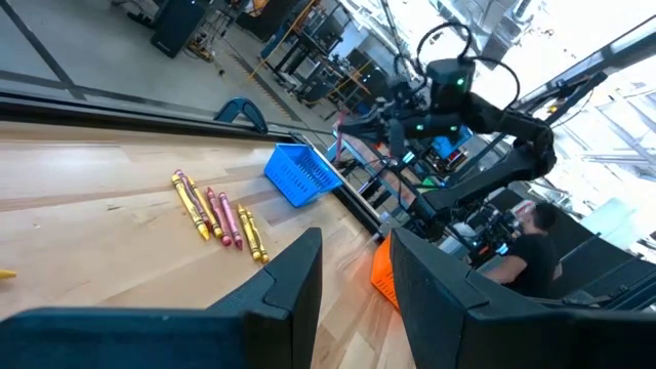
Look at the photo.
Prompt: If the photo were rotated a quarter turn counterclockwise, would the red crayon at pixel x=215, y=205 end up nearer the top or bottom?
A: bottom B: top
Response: A

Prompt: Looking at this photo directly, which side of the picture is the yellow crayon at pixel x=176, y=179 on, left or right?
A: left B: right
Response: A

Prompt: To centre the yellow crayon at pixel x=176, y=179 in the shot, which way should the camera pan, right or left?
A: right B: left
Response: B

